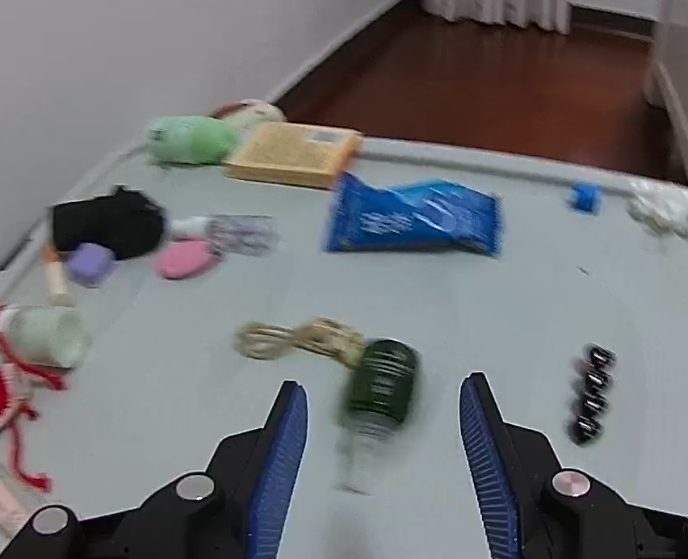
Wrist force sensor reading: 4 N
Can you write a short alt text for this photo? An open two-jaw gripper over a pale tabletop scattered with small household items.
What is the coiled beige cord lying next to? The coiled beige cord is next to a dark green bottle with a clear cap.
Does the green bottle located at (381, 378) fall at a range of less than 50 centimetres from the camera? Yep.
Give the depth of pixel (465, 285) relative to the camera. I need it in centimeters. 31.8 centimetres.
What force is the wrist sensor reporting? The wrist sensor is reporting a force of 4 N.
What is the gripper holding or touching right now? Nothing; its jaws are open
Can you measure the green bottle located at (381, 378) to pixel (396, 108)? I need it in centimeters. 117.5 centimetres.
